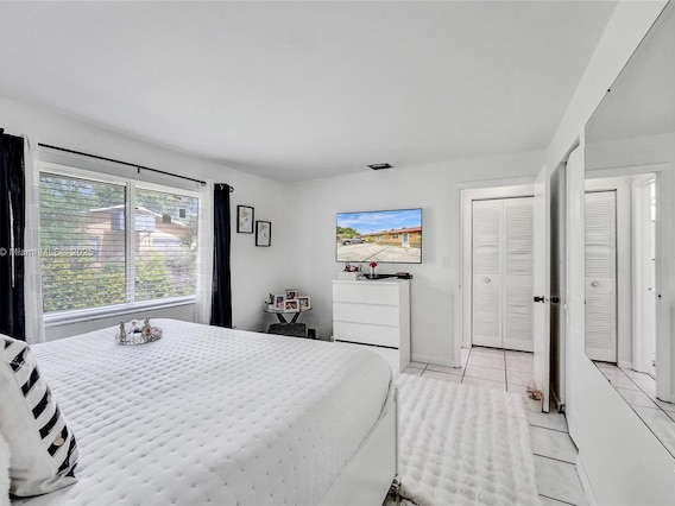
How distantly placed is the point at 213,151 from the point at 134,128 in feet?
2.56

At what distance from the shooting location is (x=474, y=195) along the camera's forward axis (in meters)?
4.59

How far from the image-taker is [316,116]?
2.50 m

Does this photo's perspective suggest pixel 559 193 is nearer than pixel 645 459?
No

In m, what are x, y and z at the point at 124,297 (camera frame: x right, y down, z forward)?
(-1.91, 0.40, 2.84)

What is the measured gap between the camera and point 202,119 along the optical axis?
8.13ft

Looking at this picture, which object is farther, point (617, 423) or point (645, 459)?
point (617, 423)

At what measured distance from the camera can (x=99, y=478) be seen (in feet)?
2.61

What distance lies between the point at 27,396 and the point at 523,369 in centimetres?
424

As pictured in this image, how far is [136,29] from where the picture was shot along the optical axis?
57.9 inches

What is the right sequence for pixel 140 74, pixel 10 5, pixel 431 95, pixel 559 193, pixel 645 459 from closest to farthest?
pixel 645 459, pixel 10 5, pixel 140 74, pixel 431 95, pixel 559 193

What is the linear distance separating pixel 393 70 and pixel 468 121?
41.7 inches

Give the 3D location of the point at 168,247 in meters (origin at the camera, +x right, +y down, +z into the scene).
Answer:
(-1.71, -0.05, 3.22)

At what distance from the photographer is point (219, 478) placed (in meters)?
0.83

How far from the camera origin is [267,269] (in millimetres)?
4512

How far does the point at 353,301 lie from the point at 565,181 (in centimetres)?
229

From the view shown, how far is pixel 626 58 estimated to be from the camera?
127 cm

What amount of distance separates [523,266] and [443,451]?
305 cm

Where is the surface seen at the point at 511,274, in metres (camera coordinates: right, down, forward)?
(2.28, 0.29, 4.45)

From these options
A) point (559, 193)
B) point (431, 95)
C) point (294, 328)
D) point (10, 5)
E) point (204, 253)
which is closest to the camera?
point (10, 5)

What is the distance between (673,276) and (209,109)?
253cm

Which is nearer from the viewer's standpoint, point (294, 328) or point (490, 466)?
point (490, 466)

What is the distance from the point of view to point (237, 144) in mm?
3085
